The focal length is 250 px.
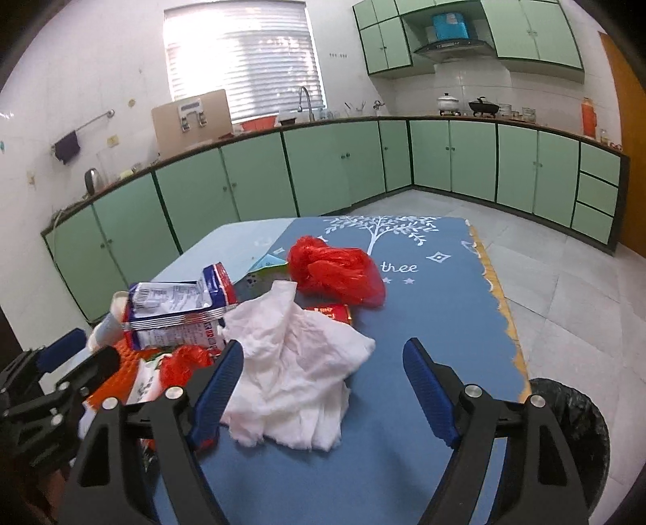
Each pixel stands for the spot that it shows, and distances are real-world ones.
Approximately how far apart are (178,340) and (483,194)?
232.7cm

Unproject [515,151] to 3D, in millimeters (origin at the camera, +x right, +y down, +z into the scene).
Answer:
(1492, -961, 1312)

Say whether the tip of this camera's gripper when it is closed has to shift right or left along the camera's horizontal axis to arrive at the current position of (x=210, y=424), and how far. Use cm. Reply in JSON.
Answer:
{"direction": "left", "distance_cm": 4.0}

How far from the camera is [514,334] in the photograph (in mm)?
181

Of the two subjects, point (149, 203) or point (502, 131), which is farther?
point (502, 131)

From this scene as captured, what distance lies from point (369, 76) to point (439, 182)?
1.528m

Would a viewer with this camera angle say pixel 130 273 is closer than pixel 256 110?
Yes

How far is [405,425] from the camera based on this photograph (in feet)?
0.453

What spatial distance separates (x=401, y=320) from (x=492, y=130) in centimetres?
211.0

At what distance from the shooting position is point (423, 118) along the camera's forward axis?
1.881 meters

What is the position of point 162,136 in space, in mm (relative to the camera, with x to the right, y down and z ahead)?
(-1076, -927, 1208)

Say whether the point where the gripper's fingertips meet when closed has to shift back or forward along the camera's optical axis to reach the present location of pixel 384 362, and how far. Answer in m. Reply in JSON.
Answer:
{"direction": "forward", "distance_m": 0.058}

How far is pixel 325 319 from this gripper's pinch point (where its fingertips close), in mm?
30

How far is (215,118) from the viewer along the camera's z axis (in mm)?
1354

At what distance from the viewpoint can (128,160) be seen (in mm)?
1290

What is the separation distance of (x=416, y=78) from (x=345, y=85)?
0.908 meters

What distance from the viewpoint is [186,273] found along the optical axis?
1.282 ft

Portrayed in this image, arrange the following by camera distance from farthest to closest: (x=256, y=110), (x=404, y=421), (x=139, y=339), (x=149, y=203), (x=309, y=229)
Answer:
(x=256, y=110)
(x=149, y=203)
(x=309, y=229)
(x=139, y=339)
(x=404, y=421)

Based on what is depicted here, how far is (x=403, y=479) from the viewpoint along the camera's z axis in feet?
0.347

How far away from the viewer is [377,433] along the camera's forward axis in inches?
5.41

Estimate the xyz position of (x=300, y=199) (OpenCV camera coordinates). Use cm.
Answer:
(-16.7, -55.4, 175.9)

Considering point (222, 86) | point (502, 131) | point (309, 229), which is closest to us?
point (309, 229)

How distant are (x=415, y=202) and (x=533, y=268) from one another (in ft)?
4.171

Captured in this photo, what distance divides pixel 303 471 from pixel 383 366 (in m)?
0.102

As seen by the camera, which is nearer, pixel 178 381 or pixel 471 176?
pixel 178 381

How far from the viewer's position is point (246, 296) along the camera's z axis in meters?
0.254

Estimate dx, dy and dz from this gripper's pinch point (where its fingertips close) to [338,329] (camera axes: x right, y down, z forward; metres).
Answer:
(0.008, -0.003, 0.021)
